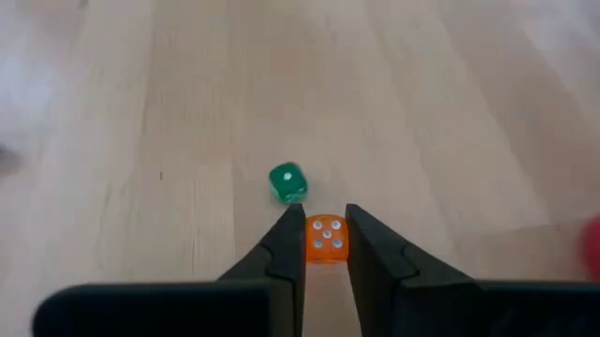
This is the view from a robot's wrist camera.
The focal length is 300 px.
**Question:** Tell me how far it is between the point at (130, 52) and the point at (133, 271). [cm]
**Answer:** Roughly 13.3 centimeters in a straight line.

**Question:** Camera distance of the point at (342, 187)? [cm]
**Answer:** Around 14.3 centimeters.

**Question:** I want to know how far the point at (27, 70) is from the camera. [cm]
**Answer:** Estimated at 17.9 centimeters.

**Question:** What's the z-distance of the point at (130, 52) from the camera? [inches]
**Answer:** 7.3 inches.

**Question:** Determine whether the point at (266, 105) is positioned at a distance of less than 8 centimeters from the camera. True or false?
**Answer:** False

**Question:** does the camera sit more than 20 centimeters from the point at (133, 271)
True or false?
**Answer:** False

